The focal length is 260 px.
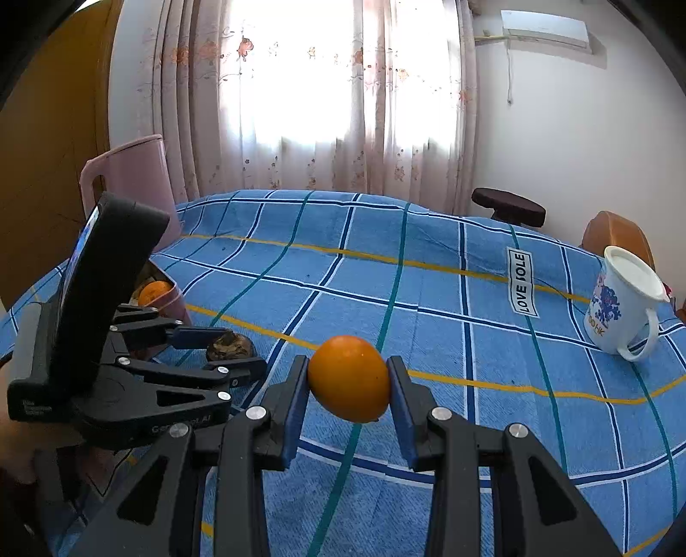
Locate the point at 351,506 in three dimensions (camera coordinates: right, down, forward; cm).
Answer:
(0.3, 11.4, 10.8)

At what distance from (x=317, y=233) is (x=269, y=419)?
30.8cm

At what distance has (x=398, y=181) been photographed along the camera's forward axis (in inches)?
61.26

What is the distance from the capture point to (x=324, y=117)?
108.2cm

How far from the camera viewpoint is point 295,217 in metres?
0.375

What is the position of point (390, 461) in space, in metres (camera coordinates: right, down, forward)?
(0.026, 0.098, 0.131)

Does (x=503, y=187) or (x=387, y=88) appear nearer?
(x=387, y=88)

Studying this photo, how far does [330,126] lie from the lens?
3.732 feet

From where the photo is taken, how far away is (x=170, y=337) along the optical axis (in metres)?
0.160

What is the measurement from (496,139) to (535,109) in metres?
0.511

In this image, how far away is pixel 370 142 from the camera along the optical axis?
1.258 m

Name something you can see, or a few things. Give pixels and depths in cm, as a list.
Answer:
- pink jug [135,184]: 31.2 cm
- dark stool [507,210]: 154.4 cm

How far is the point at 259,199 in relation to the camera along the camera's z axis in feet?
1.339

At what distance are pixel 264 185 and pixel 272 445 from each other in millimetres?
1187

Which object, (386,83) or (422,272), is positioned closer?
(422,272)

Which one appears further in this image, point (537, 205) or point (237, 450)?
point (537, 205)

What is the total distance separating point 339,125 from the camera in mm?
1164

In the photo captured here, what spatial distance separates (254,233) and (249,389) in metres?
0.277
